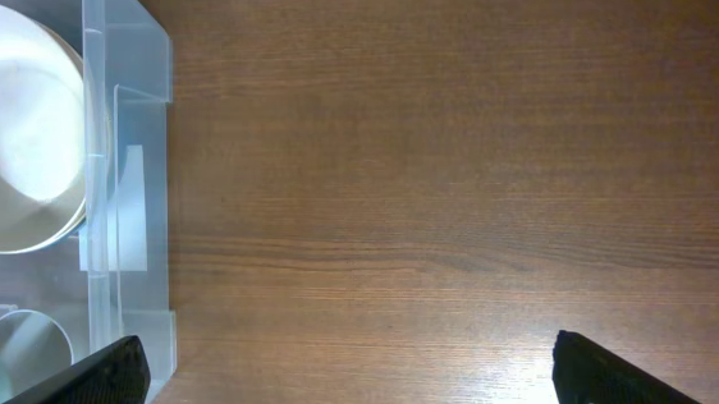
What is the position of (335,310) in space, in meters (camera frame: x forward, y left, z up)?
(0.397, 0.023, -0.104)

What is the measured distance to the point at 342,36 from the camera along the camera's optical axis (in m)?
0.392

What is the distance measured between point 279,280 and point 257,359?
8.2 cm

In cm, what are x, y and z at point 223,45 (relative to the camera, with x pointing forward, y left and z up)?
(39.6, 13.2, 15.1)

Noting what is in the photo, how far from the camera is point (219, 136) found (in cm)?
39.7

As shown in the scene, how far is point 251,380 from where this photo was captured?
15.80 inches

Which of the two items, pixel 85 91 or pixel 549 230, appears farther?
pixel 549 230

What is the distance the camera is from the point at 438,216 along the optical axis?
0.392 metres

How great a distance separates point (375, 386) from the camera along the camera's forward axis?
398 millimetres

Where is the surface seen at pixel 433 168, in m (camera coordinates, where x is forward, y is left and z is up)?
(0.392, -0.068, 0.032)

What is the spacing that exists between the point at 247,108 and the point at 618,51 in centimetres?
34.5

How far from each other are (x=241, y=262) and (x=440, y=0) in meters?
0.311

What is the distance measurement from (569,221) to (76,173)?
18.15 inches

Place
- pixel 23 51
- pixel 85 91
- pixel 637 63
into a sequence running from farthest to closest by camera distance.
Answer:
pixel 637 63 > pixel 23 51 > pixel 85 91

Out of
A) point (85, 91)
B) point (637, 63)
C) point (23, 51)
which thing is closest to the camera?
point (85, 91)

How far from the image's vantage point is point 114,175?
0.965 ft

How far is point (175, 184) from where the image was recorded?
400mm

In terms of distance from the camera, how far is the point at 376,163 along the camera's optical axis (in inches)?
15.48

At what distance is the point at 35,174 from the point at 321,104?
281 millimetres

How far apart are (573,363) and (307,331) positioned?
1.105ft

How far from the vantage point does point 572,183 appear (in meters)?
0.388

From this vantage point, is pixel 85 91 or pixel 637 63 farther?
pixel 637 63

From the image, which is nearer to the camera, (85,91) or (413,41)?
(85,91)
